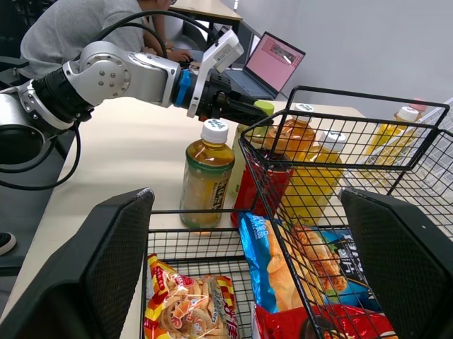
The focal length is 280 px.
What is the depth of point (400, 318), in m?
0.071
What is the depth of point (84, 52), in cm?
29.9
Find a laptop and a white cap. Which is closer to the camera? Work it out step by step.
Laptop: pixel (274, 60), depth: about 122.7 cm
White cap: pixel (214, 132), depth: about 29.6 cm
Depths: 29.6 < 122.7
Closer: white cap
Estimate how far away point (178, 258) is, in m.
0.333
